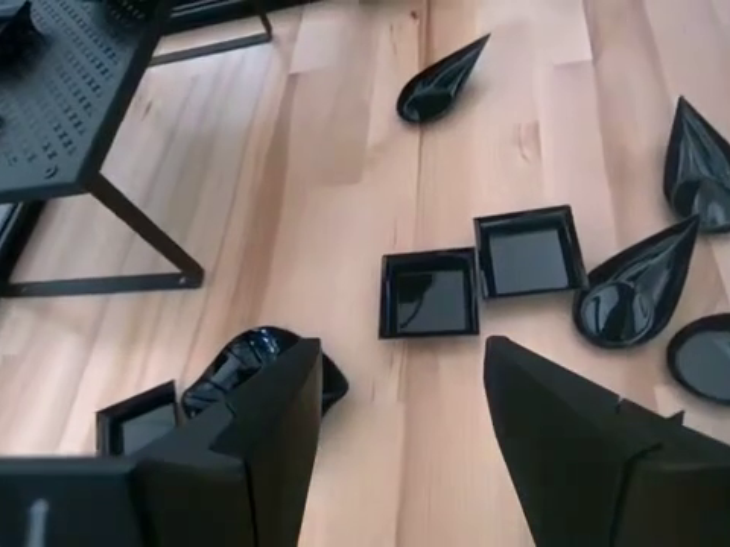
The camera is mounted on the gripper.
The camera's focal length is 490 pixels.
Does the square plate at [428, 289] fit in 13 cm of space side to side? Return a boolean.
true

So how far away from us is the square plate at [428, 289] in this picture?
32.8 cm

